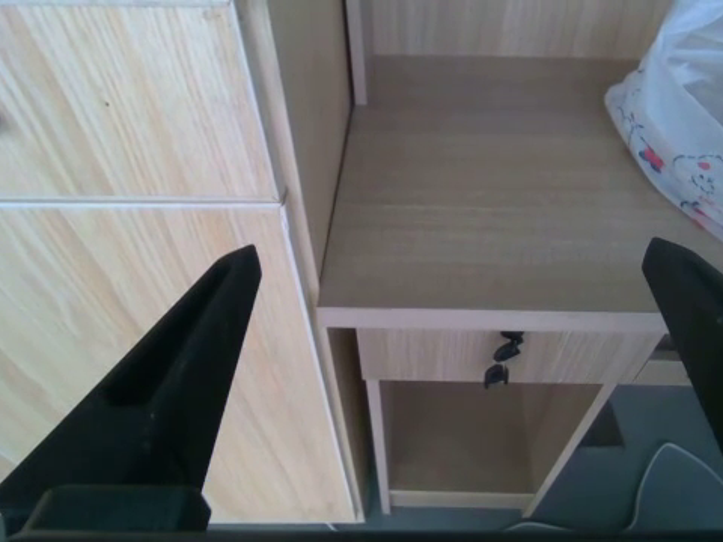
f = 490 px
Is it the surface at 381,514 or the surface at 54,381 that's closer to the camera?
the surface at 54,381
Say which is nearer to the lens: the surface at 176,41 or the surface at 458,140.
the surface at 176,41
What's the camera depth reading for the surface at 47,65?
29.6 cm
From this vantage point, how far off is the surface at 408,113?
62.9 cm
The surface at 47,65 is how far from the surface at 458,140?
41.2 cm
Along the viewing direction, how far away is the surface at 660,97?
48.0 cm
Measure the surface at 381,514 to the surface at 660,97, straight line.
86.0 cm
